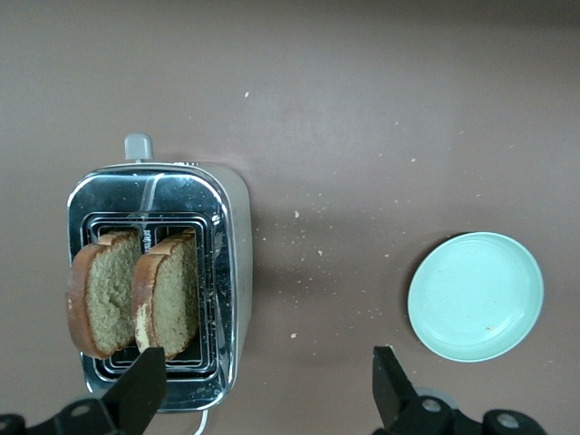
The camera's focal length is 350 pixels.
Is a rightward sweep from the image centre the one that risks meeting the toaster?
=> no
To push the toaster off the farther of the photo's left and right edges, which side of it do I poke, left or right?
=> left
